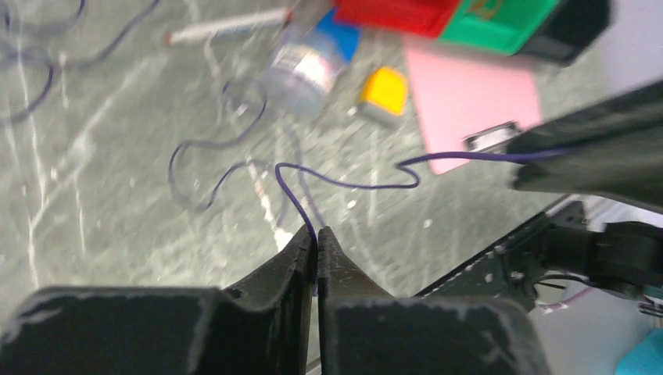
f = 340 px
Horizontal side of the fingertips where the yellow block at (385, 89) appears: right
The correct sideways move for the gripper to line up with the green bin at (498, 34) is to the right.
